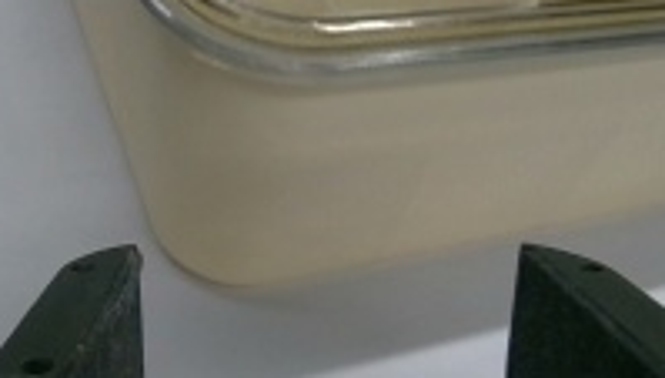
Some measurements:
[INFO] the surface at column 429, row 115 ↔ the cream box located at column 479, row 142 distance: 2.0 centimetres.
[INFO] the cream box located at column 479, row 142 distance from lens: 16.9 centimetres.
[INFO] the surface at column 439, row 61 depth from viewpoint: 14.3 centimetres.
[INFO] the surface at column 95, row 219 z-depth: 19.4 centimetres.
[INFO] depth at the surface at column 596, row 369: 8.5 centimetres.
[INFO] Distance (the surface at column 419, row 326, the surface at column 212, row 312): 5.5 centimetres.
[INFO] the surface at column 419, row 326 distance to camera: 19.3 centimetres.
